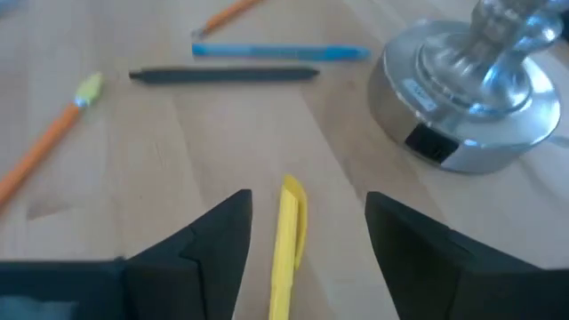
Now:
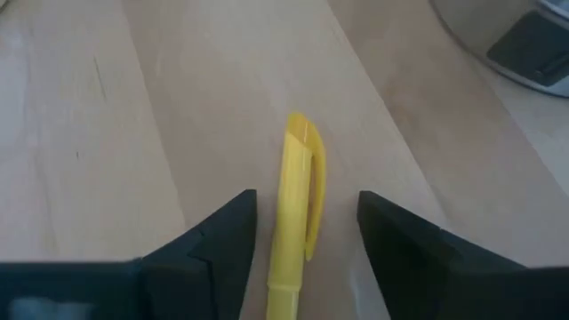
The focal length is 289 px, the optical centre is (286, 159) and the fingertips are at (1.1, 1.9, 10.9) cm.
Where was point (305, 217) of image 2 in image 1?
[295, 242]
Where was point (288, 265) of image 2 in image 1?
[284, 271]
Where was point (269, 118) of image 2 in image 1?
[271, 178]
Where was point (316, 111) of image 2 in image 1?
[300, 174]
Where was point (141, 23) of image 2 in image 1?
[188, 117]
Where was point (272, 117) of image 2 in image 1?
[273, 178]
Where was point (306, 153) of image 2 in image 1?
[294, 200]
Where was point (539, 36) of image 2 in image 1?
[427, 136]
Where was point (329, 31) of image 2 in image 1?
[309, 126]
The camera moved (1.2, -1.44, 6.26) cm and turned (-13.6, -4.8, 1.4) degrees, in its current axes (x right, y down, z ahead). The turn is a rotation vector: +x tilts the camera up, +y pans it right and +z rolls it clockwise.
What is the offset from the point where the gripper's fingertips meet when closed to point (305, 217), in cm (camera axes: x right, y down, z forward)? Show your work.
Match in image 1: (295, 242)
Lens distortion: small
Without the rotation = (295, 242) rotated by (13.6, 4.8, -1.4) degrees = (320, 171)
Parallax in y = 171 − 217 = -46 px
Pixels from centre = 171 − 159 = 12 px
Depth = (focal length × move down − pixels from centre × move ahead) ÷ parallax = (289 × (-1.44) − 12 × 6.26) ÷ (-46) = (-416.16 − 75.12) ÷ (-46) = -491.28 ÷ (-46) = 10.7 cm
Right of the camera = (x − centre x) × depth ÷ focal length = (305 − 286) × 10.7 ÷ 289 = 0.7 cm
Down from the camera = (y − centre y) × depth ÷ focal length = (217 − 159) × 10.7 ÷ 289 = 2.1 cm
From the fingertips = (right, down, depth) − fingertips = (0.7, 2.1, 10.7) − (1.1, 1.9, 10.9) = (-0.4, 0.2, -0.2) cm
Would closing now pinch that exact spot? yes
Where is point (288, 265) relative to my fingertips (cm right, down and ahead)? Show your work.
Match in image 1: (284, 271)
Lens distortion: small
Without the rotation = (284, 271) rotated by (13.6, 4.8, -1.4) degrees = (310, 197)
Parallax in y = 197 − 265 = -68 px
Pixels from centre = 197 − 159 = 38 px
Depth = (focal length × move down − pixels from centre × move ahead) ÷ parallax = (289 × (-1.44) − 38 × 6.26) ÷ (-68) = (-416.16 − 237.88) ÷ (-68) = -654.04 ÷ (-68) = 9.6 cm
Right of the camera = (x − centre x) × depth ÷ focal length = (288 − 286) × 9.6 ÷ 289 = 0.1 cm
Down from the camera = (y − centre y) × depth ÷ focal length = (265 − 159) × 9.6 ÷ 289 = 3.5 cm
From the fingertips = (right, down, depth) − fingertips = (0.1, 3.5, 9.6) − (1.1, 1.9, 10.9) = (-1.0, 1.6, -1.3) cm
Would closing now pinch that exact spot? maybe
